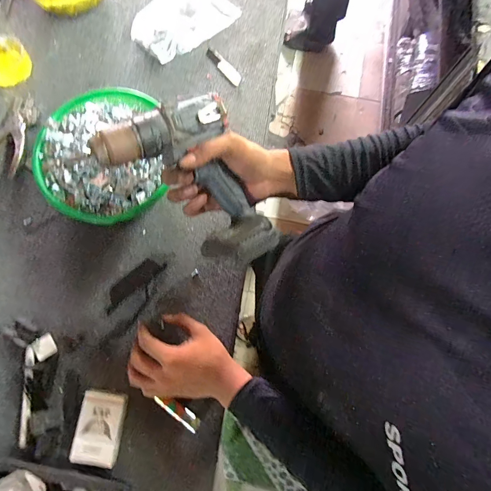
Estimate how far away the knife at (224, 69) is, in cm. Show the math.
Edges: (207, 50), (240, 83)
True span parallel to the image plane ~ 9.5 cm
Span in the image = sqrt((240 - 207)**2 + (83 - 50)**2) = 47 px
Focal length ~ 310 px
Distance from the camera = focal length * true span / span in the image = 310 * 9.5 / 47 = 62.7 cm
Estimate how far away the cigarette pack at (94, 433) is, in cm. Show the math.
Edges: (104, 391), (90, 466)
True span parallel to the image plane ~ 11.2 cm
Span in the image = sqrt((104 - 90)**2 + (466 - 391)**2) = 76 px
Distance from the camera = focal length * true span / span in the image = 310 * 11.2 / 76 = 45.7 cm
